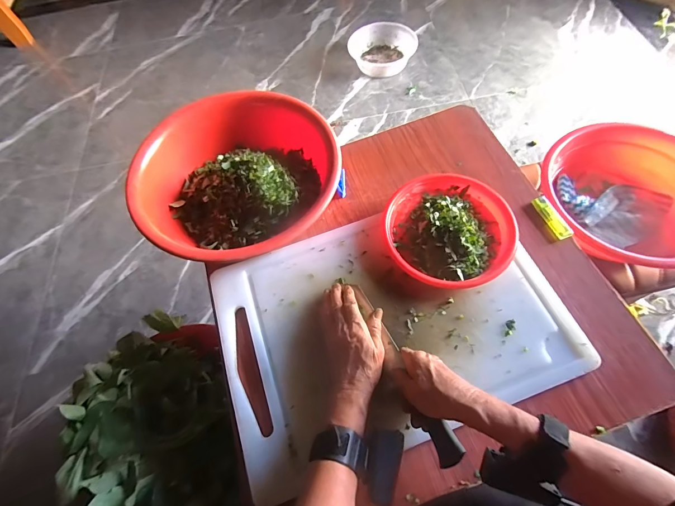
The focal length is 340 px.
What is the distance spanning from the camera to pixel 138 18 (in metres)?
1.83

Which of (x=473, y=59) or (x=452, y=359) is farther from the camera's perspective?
(x=473, y=59)

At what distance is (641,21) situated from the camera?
5.812 ft

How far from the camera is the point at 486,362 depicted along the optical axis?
18.34 inches

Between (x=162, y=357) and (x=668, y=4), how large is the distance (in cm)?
277.7

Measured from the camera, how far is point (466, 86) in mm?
1452

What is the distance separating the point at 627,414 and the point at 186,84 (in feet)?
5.78

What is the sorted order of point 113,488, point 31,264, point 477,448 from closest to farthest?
point 477,448
point 113,488
point 31,264

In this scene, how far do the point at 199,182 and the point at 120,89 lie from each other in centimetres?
131.6

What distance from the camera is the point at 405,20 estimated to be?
5.181 feet

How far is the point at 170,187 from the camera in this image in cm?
59.3

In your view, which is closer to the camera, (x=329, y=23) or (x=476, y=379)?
(x=476, y=379)

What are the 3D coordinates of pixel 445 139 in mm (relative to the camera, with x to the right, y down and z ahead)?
(210, -222, 655)

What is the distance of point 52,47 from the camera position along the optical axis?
5.899ft

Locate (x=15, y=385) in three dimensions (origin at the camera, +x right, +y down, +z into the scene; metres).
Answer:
(-0.874, 0.359, 0.911)

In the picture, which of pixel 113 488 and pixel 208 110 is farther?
pixel 208 110

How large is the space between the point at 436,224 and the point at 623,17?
2.16m

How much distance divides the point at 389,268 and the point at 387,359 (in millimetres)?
145

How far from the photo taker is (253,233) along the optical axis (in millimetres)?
531

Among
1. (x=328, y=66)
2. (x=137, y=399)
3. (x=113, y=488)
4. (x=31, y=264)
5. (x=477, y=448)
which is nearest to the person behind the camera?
(x=477, y=448)

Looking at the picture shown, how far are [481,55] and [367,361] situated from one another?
5.511 feet

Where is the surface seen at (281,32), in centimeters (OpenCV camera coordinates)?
(-27.6, -109.6, 166.7)

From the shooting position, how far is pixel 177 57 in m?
1.56
